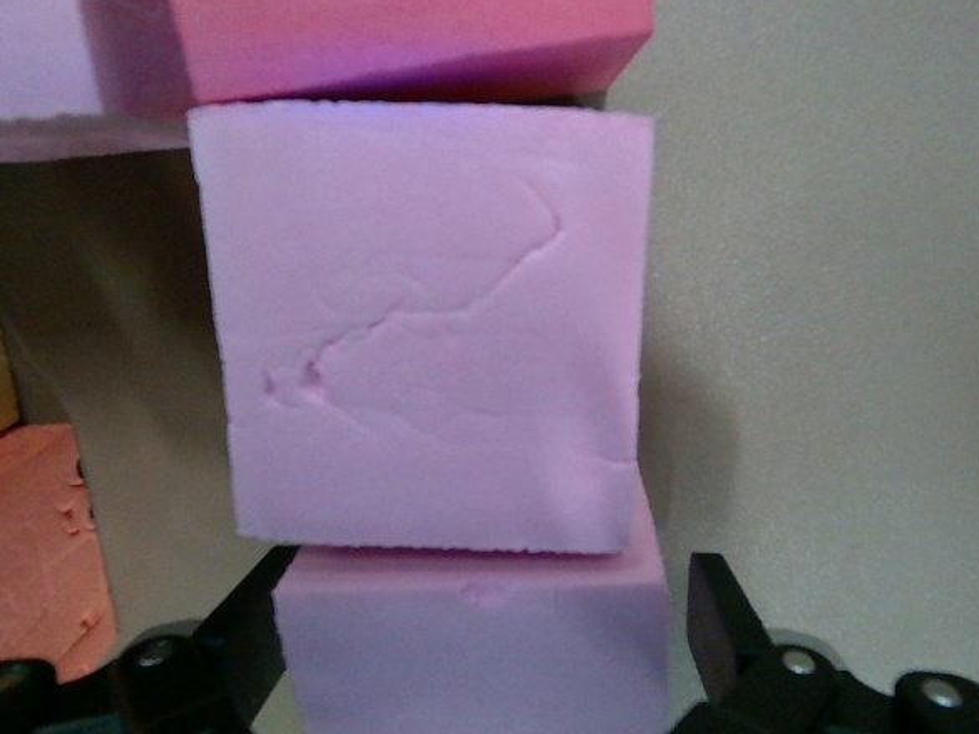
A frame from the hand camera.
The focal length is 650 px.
If this scene were split into depth-ordered layers for compositing, would the layer for the yellow block at <9, 403> sit below the layer for the end pink block at <404, 642>?

yes

Measuring horizontal pixel position from the image's left edge, is the yellow block at <9, 403> nearer to that edge than the end pink block at <404, 642>?

yes

Were the orange block at <57, 617> and the end pink block at <404, 642> swapped, would the camera then see the end pink block at <404, 642> to the left or right of the orange block at <57, 617>?

left

Suppose both were swapped for identical balls at the same spots. Which ball would appear tinier, the end pink block at <404, 642> or the yellow block at <9, 403>?

the yellow block

Suppose the right side of the image were blacked out. Would the orange block at <57, 617> be hidden?

no

